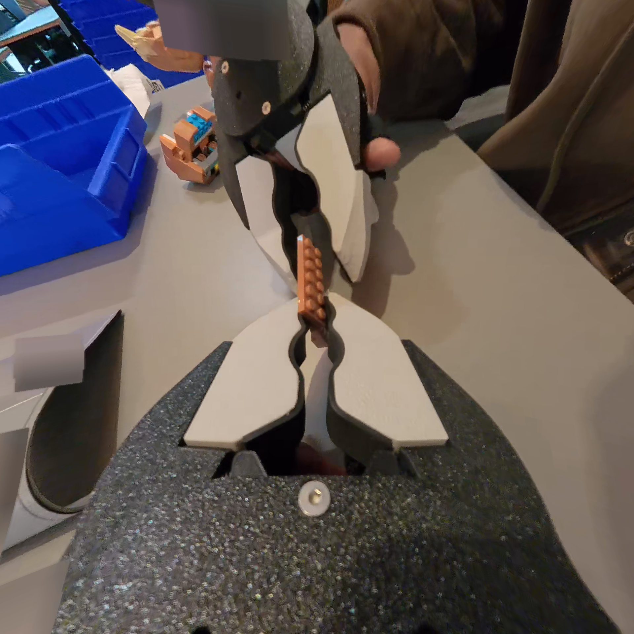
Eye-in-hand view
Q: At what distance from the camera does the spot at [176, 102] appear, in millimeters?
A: 461 mm
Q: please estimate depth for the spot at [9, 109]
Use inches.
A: 12.7 in
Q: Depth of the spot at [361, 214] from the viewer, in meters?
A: 0.136 m
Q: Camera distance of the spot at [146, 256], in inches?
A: 10.4 in
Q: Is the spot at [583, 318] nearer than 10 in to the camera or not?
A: Yes
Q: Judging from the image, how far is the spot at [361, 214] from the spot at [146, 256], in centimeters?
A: 23.0 cm
